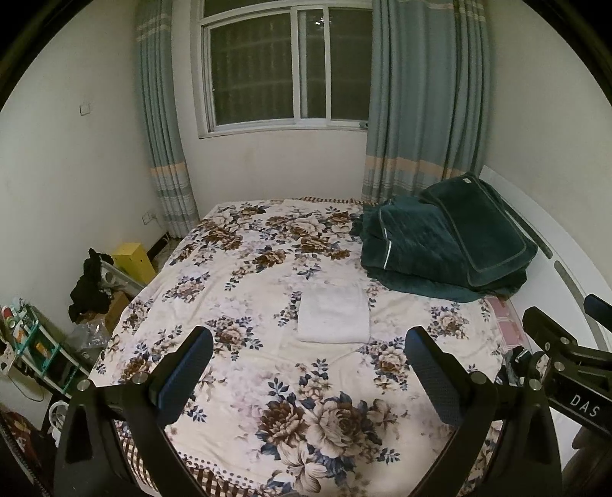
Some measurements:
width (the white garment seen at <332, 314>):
26.1 cm
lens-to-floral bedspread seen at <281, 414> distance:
56.9 cm
